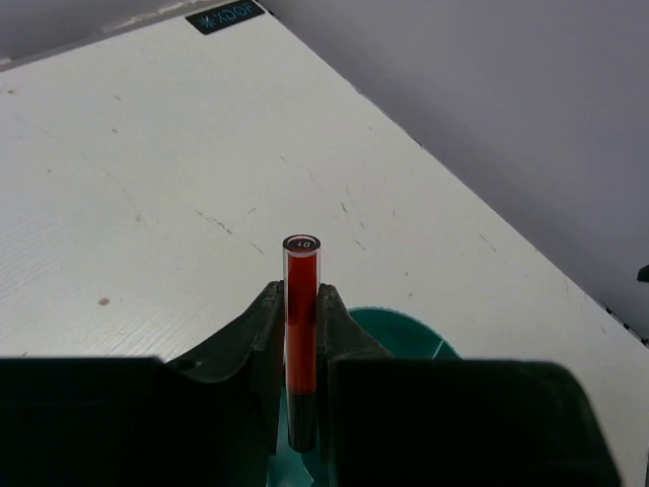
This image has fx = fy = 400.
**Question:** Depth check: is the spot at pixel <583, 378> in front of the spot at pixel <138, 351> from the camera's point of view?
**Answer:** no

**Question:** depth of the spot at pixel <632, 449>
No need to be exact.
**Answer:** ~40 cm

**Question:** Between the spot at pixel <421, 253> and the spot at pixel <431, 88>, which is further from where the shot was taken?
**Answer:** the spot at pixel <431, 88>

**Question:** Is the spot at pixel <91, 169> at a shallower depth than the spot at pixel <554, 87>?
**Answer:** yes

**Question:** Tell me the distance between the spot at pixel <632, 449> and the spot at pixel <138, 351>. No need to be exact.
**Answer:** ~48 cm

